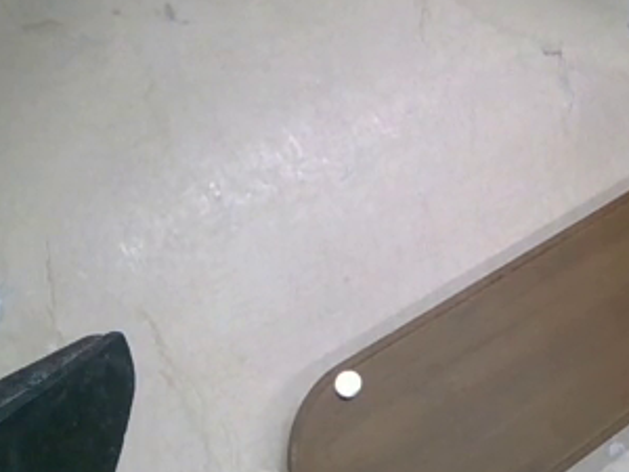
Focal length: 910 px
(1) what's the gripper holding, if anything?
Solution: Nothing that can be seen in the photo.
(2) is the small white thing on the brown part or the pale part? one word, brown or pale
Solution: brown
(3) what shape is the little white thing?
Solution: It looks round, like a small disc or ball.
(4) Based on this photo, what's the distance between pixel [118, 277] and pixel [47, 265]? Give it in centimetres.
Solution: 3.4 cm
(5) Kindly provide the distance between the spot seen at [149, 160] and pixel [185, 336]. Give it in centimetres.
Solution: 9.7 cm
